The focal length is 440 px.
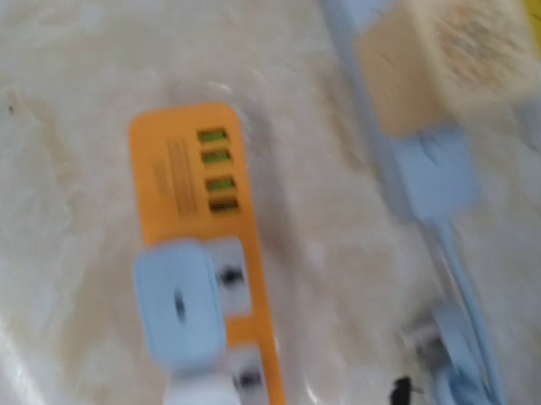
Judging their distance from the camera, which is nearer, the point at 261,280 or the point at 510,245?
the point at 261,280

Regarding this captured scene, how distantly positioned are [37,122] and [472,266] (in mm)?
258

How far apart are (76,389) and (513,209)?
0.910ft

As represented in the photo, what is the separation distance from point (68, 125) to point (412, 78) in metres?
0.162

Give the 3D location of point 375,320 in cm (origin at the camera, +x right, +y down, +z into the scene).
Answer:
(5.9, 6.6, 23.8)

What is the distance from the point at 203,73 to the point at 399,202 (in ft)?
0.402

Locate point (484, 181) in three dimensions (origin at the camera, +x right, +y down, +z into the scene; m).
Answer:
(0.132, -0.013, 0.254)

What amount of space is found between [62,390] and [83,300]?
4.9 centimetres

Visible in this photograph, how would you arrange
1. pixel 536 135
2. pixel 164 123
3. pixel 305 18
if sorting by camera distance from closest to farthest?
pixel 164 123, pixel 305 18, pixel 536 135

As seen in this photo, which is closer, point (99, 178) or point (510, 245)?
point (99, 178)

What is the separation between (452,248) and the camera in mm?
233

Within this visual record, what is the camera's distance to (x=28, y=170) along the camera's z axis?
20.0 cm

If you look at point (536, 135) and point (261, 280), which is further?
point (536, 135)

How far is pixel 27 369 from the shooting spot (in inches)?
7.79

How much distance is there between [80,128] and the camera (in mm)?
205

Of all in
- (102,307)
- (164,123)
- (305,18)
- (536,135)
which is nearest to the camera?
(164,123)

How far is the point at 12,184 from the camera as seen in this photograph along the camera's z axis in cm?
19.8

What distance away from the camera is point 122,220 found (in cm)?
21.0

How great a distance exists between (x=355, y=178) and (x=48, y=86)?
0.168 m

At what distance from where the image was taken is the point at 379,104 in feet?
0.648

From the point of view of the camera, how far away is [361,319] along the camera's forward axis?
236 millimetres

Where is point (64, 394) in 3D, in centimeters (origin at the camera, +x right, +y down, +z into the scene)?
(-10.6, 9.9, 20.2)

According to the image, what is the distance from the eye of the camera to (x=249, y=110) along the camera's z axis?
0.223 metres
